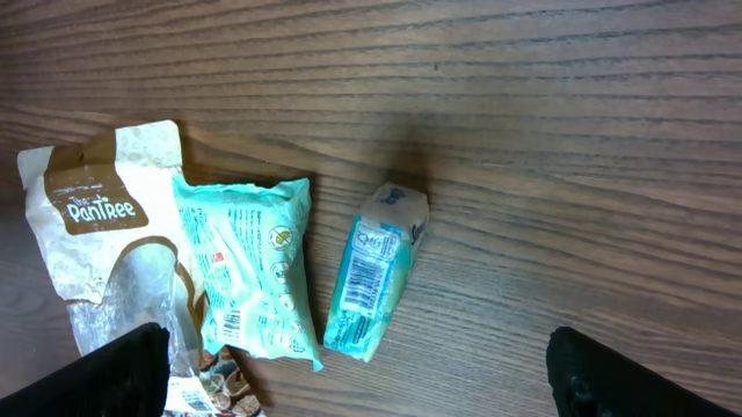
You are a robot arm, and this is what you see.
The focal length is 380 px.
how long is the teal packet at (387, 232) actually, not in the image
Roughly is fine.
84 millimeters
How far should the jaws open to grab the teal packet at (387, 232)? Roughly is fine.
28 millimeters
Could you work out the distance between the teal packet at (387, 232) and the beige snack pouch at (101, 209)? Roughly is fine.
210 millimeters
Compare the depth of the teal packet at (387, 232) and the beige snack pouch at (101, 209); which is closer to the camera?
the teal packet
